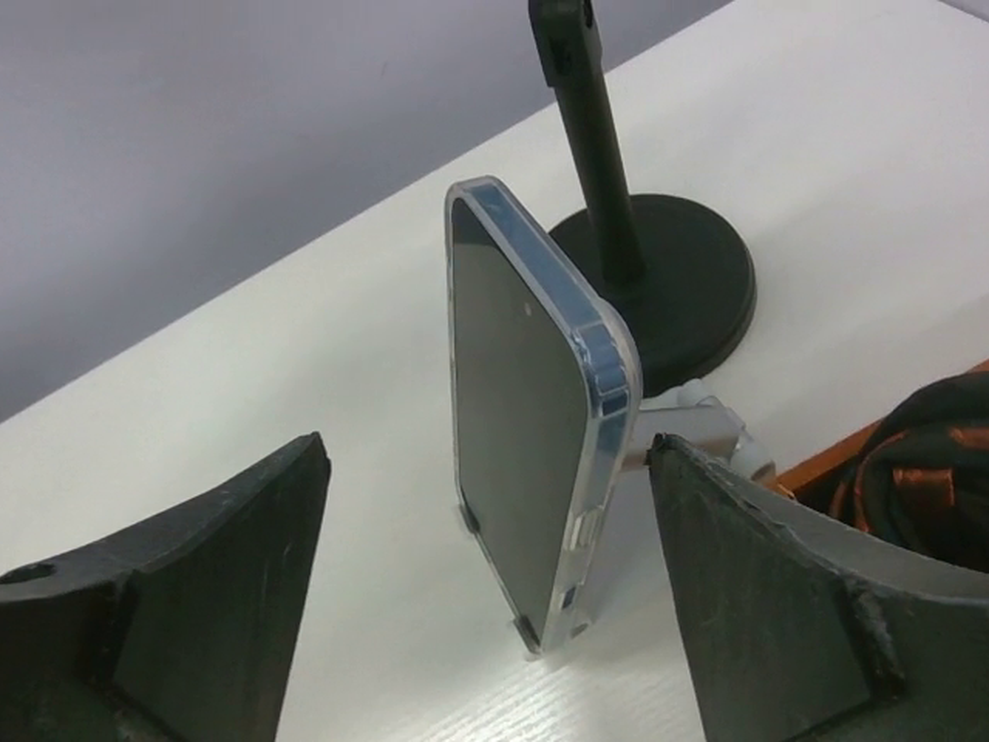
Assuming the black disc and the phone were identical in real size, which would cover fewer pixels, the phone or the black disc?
The black disc
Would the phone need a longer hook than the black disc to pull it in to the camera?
No
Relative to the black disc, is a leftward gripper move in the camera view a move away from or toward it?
Away from
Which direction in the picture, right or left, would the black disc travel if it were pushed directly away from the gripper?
Right
